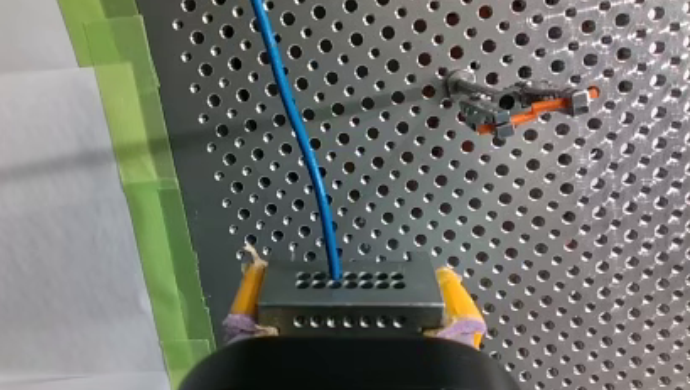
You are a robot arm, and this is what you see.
In camera coordinates, the bench @ x=576, y=286 has a depth of 359 mm.
Pixel x=667, y=120 and the bench @ x=576, y=286 are 124 mm apart.
The distance from the camera to pixel x=32, y=49 is 339 mm.
Looking through the camera, pixel x=452, y=86 is about 322 mm away.
Pixel x=560, y=238 is at a depth of 350 mm.
Along the camera's viewing axis, pixel x=144, y=195 is 361 mm out.
Looking through the camera, pixel x=75, y=37 is about 335 mm away.
Measured point to point, pixel x=267, y=81 and pixel x=75, y=37 are 128 mm apart.
